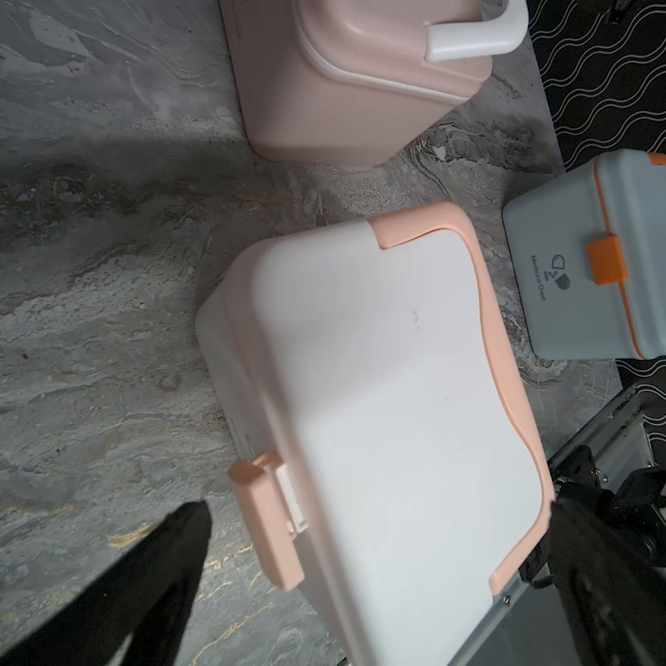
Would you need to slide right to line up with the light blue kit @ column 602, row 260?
Yes
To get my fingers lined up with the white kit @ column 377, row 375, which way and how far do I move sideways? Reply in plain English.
That's 0.1 inches left.
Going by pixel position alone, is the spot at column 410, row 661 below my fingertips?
Yes.
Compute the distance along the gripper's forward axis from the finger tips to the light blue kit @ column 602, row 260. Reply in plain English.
Approximately 12.7 inches.
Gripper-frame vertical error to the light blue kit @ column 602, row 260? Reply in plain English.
Move 1.7 inches down.
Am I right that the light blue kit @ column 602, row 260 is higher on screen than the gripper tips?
Yes.
